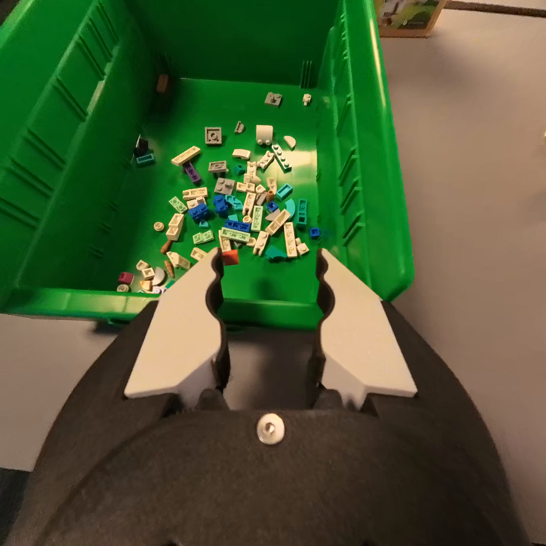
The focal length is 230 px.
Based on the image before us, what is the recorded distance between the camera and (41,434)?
0.151 m

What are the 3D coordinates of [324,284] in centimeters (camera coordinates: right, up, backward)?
(2.4, -0.5, -10.4)

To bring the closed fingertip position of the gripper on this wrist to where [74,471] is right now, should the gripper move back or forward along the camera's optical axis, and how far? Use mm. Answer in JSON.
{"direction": "back", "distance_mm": 105}

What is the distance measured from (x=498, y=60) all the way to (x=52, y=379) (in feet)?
1.890

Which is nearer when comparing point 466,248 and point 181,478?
point 181,478

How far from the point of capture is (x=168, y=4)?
21.0 cm

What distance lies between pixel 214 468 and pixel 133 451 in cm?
1.7

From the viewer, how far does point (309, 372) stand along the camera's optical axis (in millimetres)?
168

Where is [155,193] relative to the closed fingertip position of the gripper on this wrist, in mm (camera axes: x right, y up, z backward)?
(-110, 59, -61)

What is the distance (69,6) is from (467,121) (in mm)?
373

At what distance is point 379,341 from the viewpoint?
0.246 ft

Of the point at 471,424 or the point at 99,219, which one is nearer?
the point at 471,424

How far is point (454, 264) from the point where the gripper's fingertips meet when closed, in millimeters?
164

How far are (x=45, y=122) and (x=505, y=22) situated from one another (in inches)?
22.03

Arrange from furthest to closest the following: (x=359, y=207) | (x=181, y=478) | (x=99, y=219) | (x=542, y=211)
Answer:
(x=542, y=211), (x=99, y=219), (x=359, y=207), (x=181, y=478)

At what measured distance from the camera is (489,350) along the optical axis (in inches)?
6.93

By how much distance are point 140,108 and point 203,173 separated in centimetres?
10.0

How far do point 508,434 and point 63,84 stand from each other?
0.388 m

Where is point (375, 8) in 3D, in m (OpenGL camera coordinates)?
(0.123, 0.316, -0.274)

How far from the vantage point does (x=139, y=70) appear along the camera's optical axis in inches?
9.03

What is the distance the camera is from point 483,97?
0.268 m

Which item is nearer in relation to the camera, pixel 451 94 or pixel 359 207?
pixel 359 207

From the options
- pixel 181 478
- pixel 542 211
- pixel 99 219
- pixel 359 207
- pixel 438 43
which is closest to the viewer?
pixel 181 478

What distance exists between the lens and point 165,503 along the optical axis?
40 millimetres

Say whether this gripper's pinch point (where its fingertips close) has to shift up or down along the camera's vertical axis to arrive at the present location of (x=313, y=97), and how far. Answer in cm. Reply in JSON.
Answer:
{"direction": "up", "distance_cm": 18.3}

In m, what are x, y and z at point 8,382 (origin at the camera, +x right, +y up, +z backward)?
(-0.186, -0.077, -0.161)

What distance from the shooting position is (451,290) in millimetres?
191
